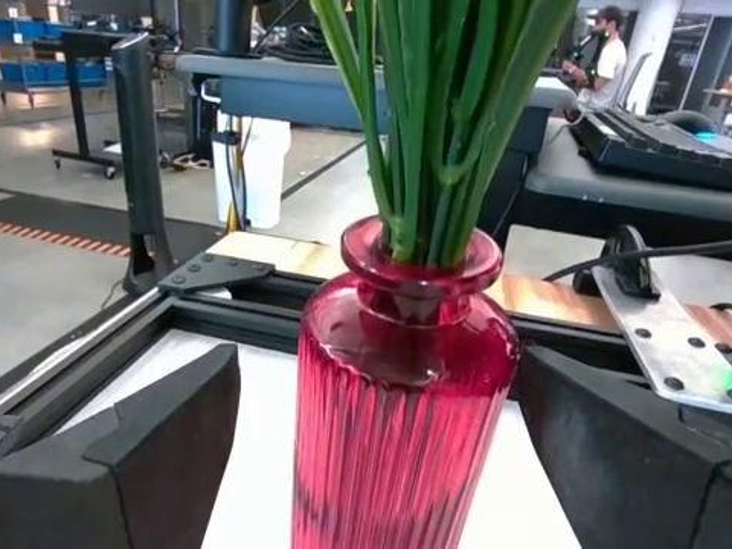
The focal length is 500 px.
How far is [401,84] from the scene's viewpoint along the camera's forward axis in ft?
0.297

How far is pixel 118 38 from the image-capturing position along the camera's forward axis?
10.094ft

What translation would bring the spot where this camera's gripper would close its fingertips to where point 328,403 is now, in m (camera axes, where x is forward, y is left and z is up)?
(0.001, 0.012, -0.009)

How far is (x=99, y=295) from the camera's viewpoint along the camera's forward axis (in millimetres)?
1946

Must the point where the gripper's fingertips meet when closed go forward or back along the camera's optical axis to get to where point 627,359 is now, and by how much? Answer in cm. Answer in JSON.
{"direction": "forward", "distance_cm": 19.6}

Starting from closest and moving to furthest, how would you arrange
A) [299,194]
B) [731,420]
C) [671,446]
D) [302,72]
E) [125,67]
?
[671,446], [731,420], [302,72], [125,67], [299,194]

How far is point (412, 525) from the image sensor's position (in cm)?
11.7

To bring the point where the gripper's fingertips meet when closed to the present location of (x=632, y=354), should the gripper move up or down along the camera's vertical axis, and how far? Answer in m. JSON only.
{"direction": "down", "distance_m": 0.029}

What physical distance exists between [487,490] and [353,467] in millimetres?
127

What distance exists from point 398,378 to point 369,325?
14mm

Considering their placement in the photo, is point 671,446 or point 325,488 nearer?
point 671,446

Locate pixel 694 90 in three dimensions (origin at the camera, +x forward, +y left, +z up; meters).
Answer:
(4.482, -2.875, 1.611)

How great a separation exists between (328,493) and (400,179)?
0.077 meters

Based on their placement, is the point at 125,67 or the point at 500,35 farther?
the point at 125,67

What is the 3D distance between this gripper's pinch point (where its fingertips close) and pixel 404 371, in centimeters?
0.8

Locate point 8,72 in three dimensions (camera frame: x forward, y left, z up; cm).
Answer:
(459.5, 349.6, 197.7)

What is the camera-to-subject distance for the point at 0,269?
205.8 cm

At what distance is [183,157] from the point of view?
3.830 m

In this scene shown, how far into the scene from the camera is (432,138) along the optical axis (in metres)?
0.094

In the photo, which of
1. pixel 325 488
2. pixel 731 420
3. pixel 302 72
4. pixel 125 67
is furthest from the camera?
pixel 125 67

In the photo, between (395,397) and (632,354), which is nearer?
(395,397)

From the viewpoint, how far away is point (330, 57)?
2.007 feet

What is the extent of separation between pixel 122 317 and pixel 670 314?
35.4 cm

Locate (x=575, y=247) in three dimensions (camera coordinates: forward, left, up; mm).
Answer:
(532, -220, 28)

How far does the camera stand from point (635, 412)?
75mm

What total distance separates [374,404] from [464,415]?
20 mm

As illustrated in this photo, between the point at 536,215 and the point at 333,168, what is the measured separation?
3.620 meters
